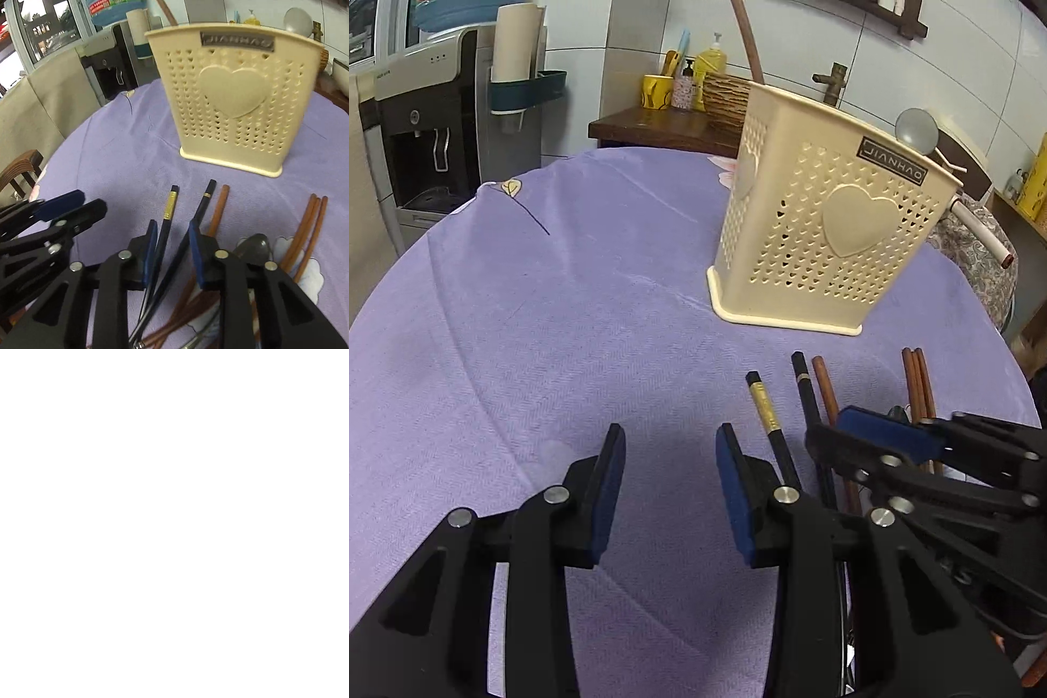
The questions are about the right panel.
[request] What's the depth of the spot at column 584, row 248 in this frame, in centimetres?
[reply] It's about 25.0 cm away.
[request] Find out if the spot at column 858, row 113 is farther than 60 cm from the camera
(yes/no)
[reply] yes
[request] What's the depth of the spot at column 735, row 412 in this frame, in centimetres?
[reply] Maybe 18.5 cm.
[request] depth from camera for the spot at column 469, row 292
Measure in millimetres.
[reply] Somewhere near 195 mm.
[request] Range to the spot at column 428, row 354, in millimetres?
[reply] I'd estimate 157 mm.
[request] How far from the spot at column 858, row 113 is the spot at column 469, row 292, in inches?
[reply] Looks like 45.1 in.
